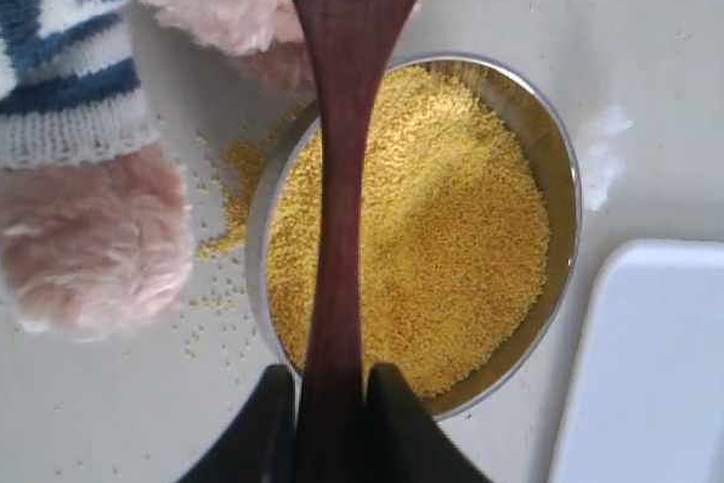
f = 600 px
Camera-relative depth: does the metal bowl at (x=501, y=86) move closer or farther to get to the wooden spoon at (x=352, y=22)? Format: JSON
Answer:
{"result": "closer"}
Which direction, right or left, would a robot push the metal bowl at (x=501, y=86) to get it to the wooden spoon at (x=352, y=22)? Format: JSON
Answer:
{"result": "left"}
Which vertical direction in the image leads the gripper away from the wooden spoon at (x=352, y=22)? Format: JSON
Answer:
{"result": "down"}
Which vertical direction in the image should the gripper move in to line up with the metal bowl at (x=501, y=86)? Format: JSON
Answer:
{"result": "up"}
